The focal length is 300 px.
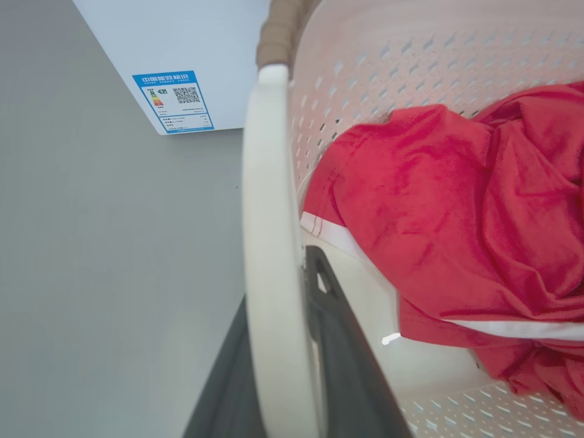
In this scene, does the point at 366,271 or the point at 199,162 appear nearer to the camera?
the point at 366,271

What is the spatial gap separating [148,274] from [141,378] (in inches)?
5.28

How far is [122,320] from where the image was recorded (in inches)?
15.51

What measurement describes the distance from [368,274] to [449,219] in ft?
0.220

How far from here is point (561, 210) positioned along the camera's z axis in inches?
7.10

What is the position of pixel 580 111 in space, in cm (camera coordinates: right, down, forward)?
(18.8, -7.1, 18.6)

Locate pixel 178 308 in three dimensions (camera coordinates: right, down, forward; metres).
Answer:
(-0.154, 0.121, 0.404)

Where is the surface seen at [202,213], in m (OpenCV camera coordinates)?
(-0.132, -0.007, 0.446)

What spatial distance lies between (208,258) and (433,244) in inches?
12.40

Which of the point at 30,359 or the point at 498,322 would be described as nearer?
the point at 498,322

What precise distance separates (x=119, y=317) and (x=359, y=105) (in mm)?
394

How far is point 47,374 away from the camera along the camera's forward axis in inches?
14.39

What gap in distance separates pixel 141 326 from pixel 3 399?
185 millimetres

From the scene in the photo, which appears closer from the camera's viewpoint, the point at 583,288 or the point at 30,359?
the point at 583,288

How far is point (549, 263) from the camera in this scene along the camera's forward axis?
0.591ft

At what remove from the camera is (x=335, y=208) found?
0.214 m

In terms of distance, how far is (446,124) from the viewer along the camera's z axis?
0.211 m

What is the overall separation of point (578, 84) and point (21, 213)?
0.637m

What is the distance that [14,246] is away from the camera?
16.36 inches

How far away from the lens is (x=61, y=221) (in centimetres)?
43.1

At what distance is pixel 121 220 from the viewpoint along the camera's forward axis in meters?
0.436
